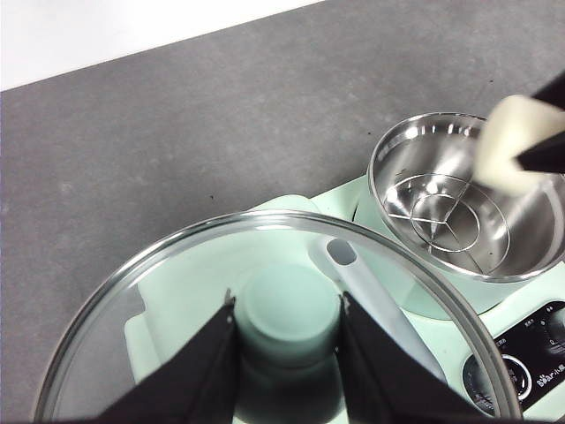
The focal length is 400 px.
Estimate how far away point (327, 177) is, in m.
0.488
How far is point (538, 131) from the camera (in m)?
0.213
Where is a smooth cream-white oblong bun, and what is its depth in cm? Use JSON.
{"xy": [521, 121], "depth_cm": 21.6}
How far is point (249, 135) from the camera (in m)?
0.517
